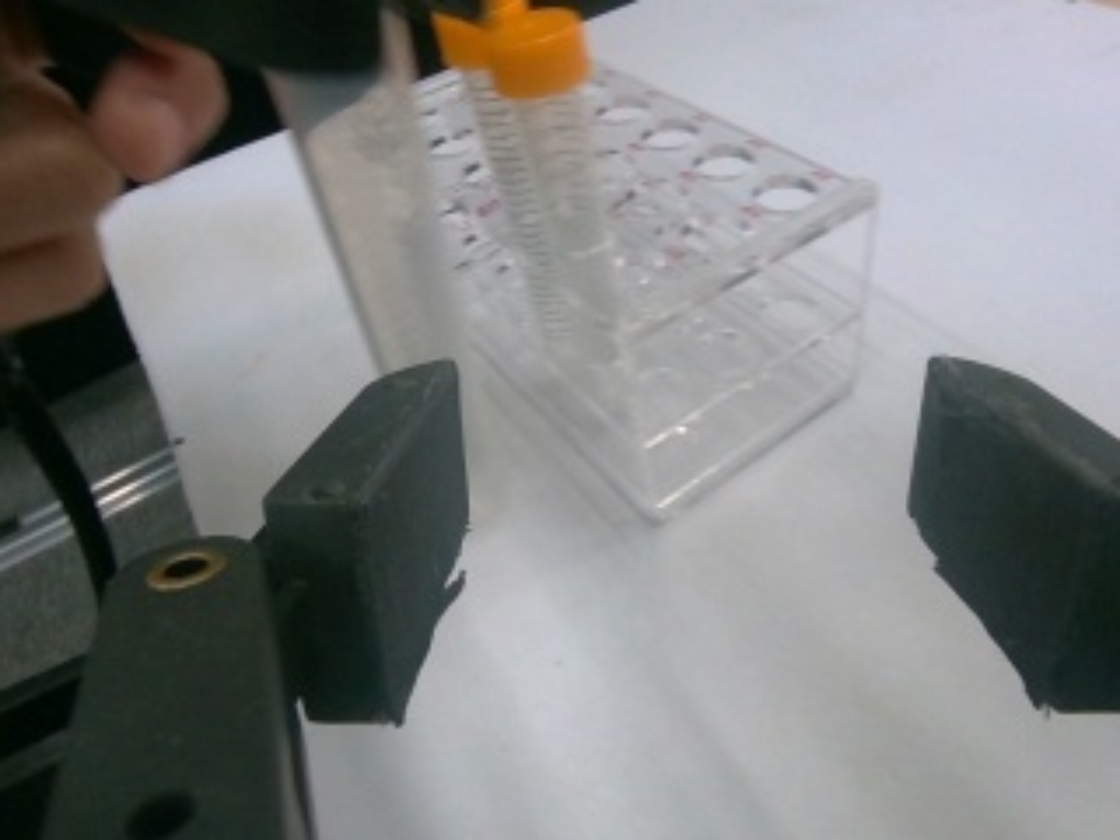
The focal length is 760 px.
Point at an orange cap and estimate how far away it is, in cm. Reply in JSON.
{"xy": [537, 43], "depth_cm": 14.8}
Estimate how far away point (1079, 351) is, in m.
0.24
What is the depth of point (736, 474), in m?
0.22
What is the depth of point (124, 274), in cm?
34.3
